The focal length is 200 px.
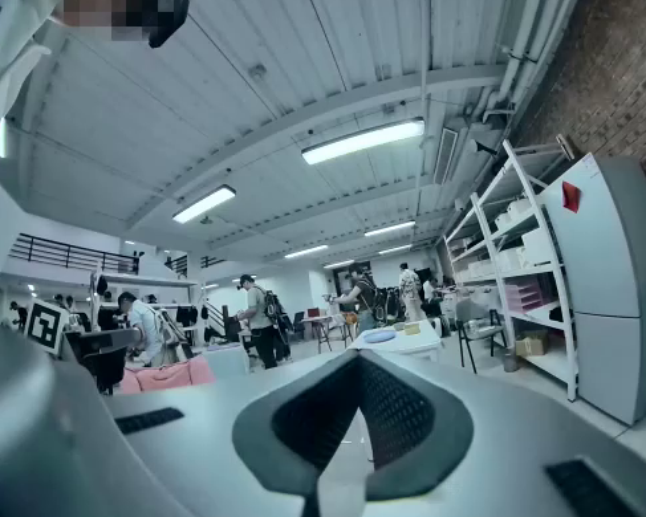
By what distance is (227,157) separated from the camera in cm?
199.1

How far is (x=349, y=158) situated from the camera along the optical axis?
2.535 m

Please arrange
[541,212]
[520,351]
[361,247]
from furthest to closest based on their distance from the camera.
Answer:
1. [361,247]
2. [520,351]
3. [541,212]

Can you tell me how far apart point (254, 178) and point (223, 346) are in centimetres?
266.9

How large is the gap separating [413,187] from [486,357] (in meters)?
2.851

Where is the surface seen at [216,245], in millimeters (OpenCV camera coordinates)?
(-2546, -287, 4676)

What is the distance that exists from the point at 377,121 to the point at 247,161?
64.83 inches

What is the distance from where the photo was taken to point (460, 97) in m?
1.451

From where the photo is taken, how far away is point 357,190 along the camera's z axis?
3386 mm

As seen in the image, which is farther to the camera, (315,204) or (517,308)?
(315,204)

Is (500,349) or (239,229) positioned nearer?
(500,349)

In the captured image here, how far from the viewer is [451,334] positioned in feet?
10.616

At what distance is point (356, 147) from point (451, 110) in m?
1.256

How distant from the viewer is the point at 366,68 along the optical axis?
1.297 m

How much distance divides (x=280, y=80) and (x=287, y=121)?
1.297 feet

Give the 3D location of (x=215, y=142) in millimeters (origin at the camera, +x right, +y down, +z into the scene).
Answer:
(-1234, -1256, 1975)

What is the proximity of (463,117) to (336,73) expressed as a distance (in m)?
1.530

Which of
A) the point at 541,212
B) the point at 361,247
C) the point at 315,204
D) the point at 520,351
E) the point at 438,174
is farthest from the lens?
the point at 361,247

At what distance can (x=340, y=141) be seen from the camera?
5.639 ft

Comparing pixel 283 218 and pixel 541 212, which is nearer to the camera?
pixel 541 212

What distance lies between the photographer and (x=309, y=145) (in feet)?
7.329

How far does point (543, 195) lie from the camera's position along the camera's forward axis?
0.816 m

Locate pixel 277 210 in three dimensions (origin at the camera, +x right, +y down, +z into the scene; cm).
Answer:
(-86.2, -90.5, 376.1)
